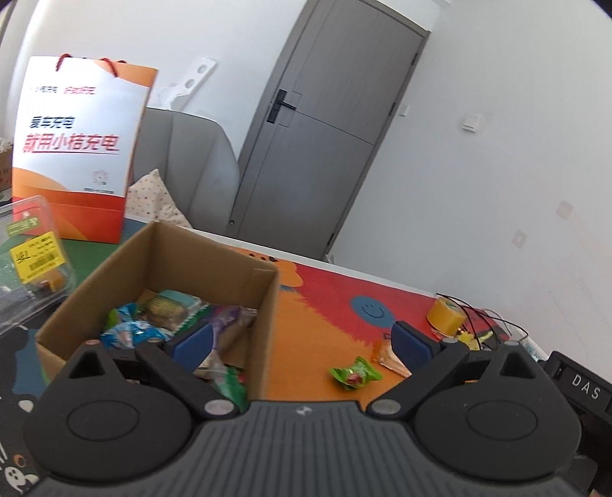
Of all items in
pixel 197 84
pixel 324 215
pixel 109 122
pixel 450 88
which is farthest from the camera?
pixel 324 215

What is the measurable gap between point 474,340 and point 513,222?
0.58 m

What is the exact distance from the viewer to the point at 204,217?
0.91 m

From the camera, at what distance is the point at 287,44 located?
4.714 feet

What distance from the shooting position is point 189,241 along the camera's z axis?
0.29 metres

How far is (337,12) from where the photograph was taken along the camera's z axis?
1348 millimetres

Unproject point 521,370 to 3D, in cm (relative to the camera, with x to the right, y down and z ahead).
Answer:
(7.5, 3.9, 7.0)

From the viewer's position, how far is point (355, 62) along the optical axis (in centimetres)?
155.7

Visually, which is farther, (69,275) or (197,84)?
(197,84)

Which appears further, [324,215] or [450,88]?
[324,215]

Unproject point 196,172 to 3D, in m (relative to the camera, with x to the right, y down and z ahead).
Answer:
(-0.349, -0.275, 0.858)

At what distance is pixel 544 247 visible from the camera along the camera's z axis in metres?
0.65

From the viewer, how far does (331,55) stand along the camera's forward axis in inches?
59.66

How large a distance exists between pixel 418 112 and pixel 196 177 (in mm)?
1378

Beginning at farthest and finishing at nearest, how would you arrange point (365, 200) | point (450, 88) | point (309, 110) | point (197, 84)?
point (365, 200) > point (309, 110) > point (197, 84) > point (450, 88)

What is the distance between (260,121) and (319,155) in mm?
468

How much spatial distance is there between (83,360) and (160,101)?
1848 millimetres

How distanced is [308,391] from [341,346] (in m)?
0.11

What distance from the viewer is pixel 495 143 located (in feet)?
2.97

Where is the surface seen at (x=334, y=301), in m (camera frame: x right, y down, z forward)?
(0.055, 0.079, 0.490)

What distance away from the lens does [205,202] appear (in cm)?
89.6

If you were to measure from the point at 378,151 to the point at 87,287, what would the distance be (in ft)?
6.57

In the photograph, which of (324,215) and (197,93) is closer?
(197,93)
